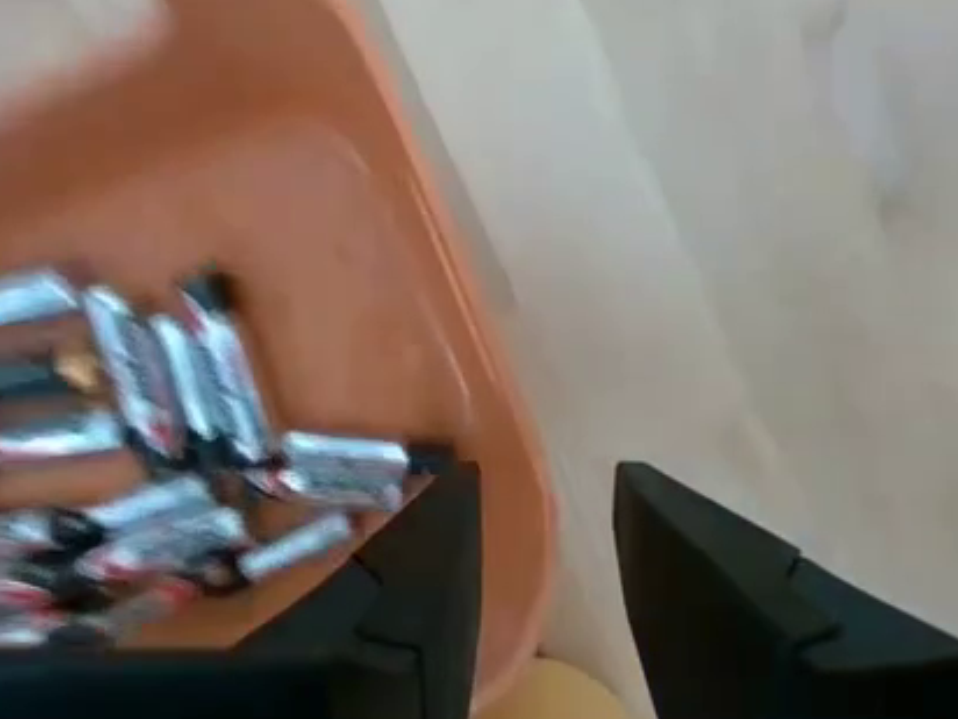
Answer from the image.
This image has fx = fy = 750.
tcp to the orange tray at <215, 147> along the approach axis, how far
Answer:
It's 4.2 in.
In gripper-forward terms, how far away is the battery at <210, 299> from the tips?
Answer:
3.7 in from the fingertips.
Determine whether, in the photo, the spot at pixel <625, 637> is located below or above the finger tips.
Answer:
In the photo, the spot at pixel <625, 637> is below the finger tips.
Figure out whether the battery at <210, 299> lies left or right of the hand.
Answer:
left
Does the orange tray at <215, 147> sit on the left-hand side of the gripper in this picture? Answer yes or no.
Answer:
yes
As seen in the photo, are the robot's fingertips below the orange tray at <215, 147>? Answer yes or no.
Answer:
Yes.
